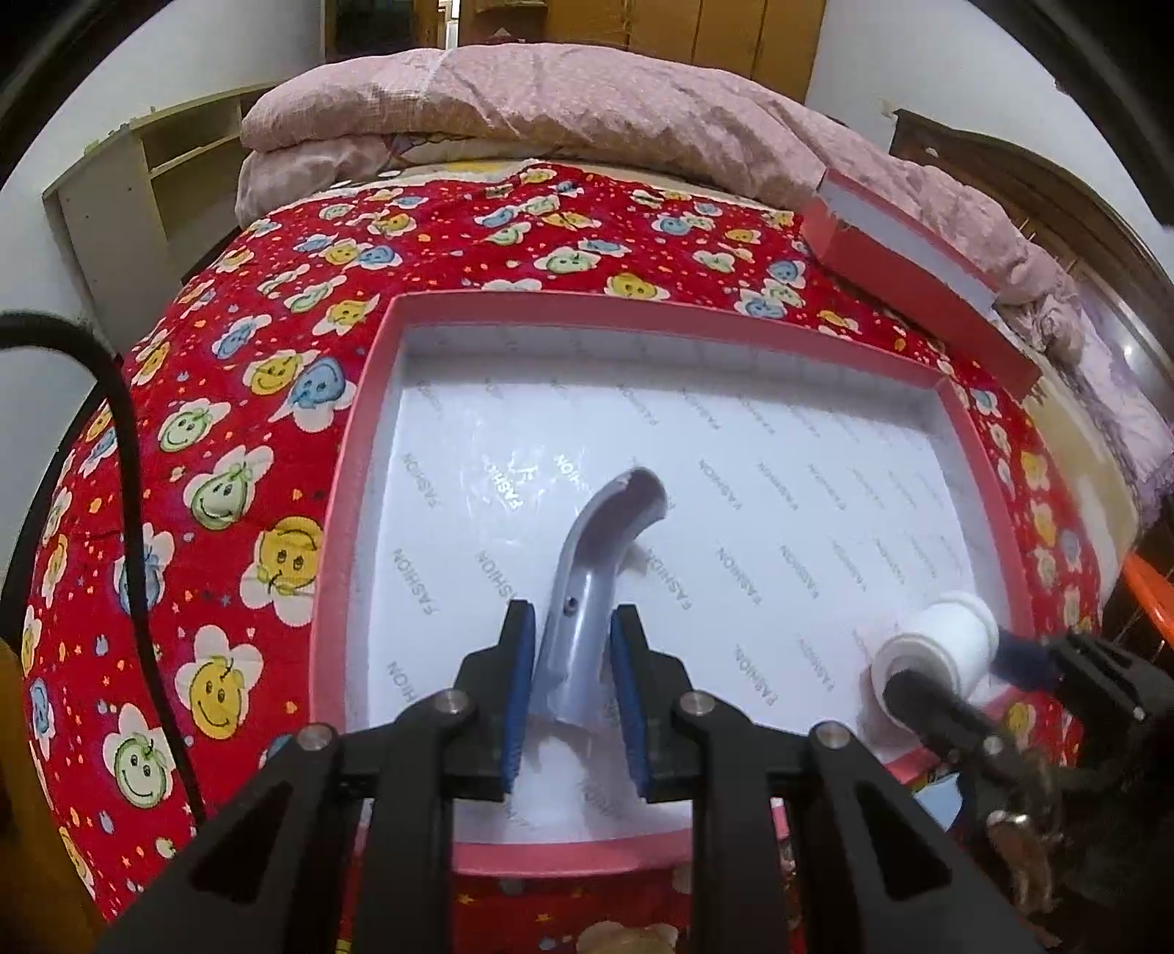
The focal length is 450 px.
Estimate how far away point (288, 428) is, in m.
0.142
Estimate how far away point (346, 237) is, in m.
0.270
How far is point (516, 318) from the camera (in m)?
0.158
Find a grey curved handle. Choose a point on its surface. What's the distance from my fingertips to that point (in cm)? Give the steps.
Where the fingertips would meet: pixel (567, 619), depth ≈ 13.1 cm
Grey curved handle: pixel (569, 690), depth ≈ 11.3 cm
Forward = object depth - fingertip depth = 11.3 - 13.1 = -1.8 cm
Right of the fingertips ≈ 0.0 cm
Down from the fingertips ≈ 1.5 cm
Distance = √(forward² + right² + down²) = √((-1.8)² + 0.0² + 1.5²) = 2.3 cm
